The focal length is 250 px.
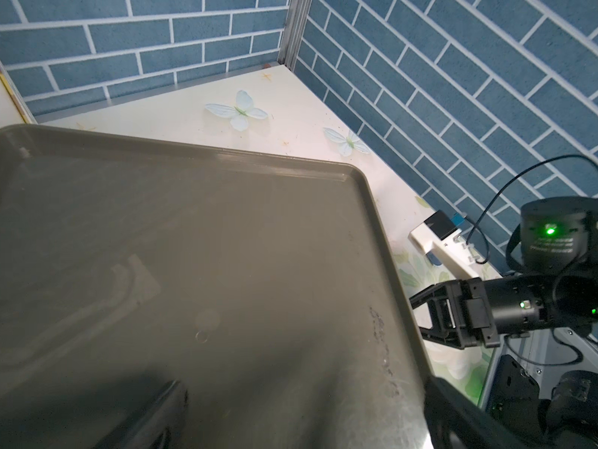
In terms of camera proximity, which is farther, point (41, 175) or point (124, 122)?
point (124, 122)

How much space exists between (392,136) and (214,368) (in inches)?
23.73

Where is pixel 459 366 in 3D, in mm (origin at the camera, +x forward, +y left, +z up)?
(372, -249, -206)

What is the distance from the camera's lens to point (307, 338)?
0.121 metres

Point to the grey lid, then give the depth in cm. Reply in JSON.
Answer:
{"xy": [187, 252], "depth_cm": 12.5}

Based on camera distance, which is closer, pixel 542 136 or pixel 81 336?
pixel 81 336

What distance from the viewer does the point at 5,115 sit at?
17.5 centimetres

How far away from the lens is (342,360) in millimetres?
120

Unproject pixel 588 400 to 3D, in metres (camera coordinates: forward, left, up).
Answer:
(0.257, -0.320, -0.181)

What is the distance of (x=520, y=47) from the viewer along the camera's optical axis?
39.6cm

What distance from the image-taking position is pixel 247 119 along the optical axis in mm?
489

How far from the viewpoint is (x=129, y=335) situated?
10.1cm

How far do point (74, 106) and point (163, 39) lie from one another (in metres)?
0.172

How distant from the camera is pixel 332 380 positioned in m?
0.114

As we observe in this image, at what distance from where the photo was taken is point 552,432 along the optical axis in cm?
27.3

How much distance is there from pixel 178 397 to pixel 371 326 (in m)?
0.096

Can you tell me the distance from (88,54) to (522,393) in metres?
0.805

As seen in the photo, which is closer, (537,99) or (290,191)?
(290,191)
